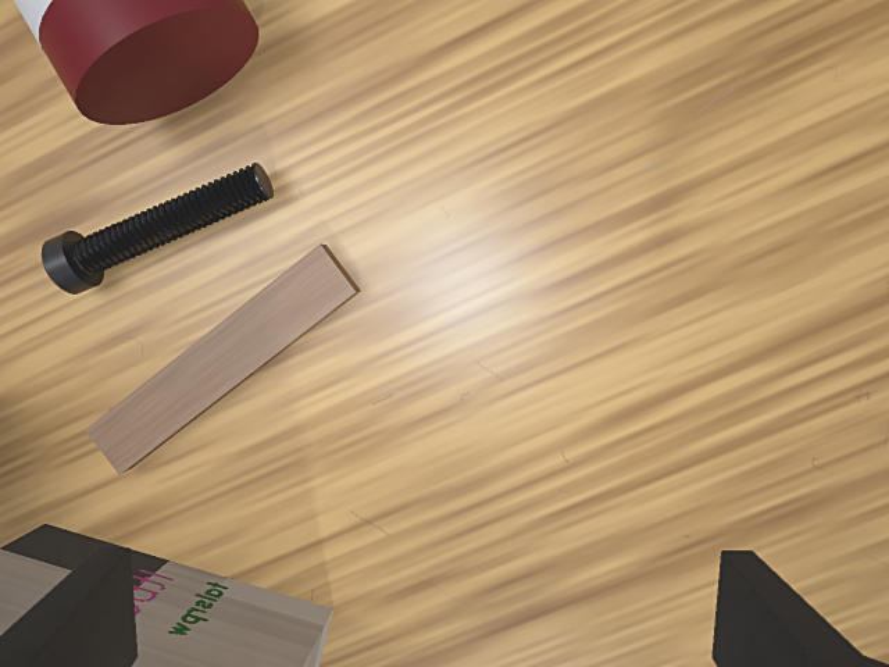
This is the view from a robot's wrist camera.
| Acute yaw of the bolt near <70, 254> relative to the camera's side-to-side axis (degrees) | 22 |
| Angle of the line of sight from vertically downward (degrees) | 8 |
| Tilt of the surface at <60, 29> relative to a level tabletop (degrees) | 29 |
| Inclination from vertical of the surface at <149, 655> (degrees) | 0 |
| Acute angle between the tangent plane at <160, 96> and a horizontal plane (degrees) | 90 |
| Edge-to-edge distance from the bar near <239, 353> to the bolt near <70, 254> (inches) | 0.6 |
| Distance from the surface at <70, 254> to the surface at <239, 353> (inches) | 1.9 |
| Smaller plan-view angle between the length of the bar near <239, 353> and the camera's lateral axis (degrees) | 37 |
